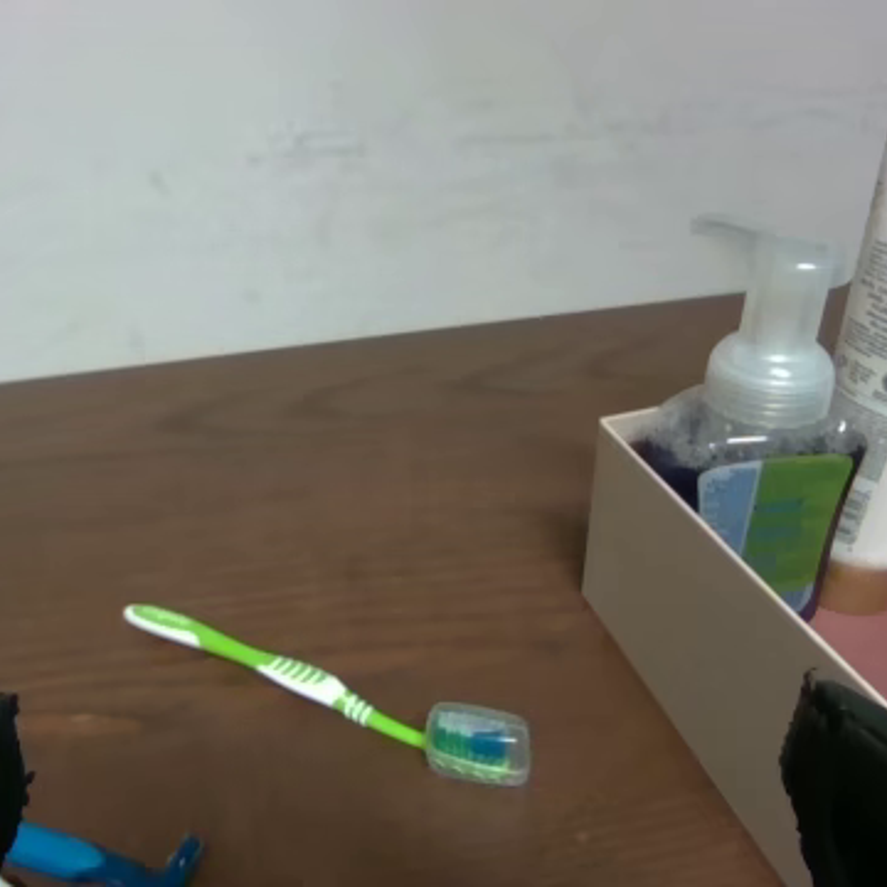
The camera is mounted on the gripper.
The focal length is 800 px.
Is the container located at (693, 627) farther from the gripper's fingertips than 4 in, taking the shortest straight path?
Answer:
Yep.
which direction does the toothbrush located at (309, 683) need to be dragged to reach the container located at (693, 627), right or left?
Answer:
Right.
Picture-wise, does getting the pump bottle located at (772, 432) to the toothbrush located at (309, 683) require moving it down or up?
Answer:
Down.
